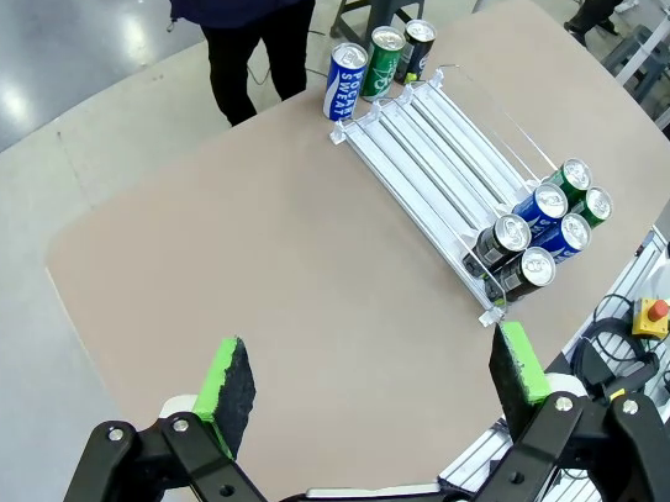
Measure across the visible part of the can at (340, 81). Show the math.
Real span ≈ 5.1 cm
Endpoints: (327, 78), (360, 86)
Apparent span = sqrt((360 - 327)^2 + (86 - 78)^2) = 34 px
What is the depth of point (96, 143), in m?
1.585
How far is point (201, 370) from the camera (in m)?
0.538
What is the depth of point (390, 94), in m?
0.752
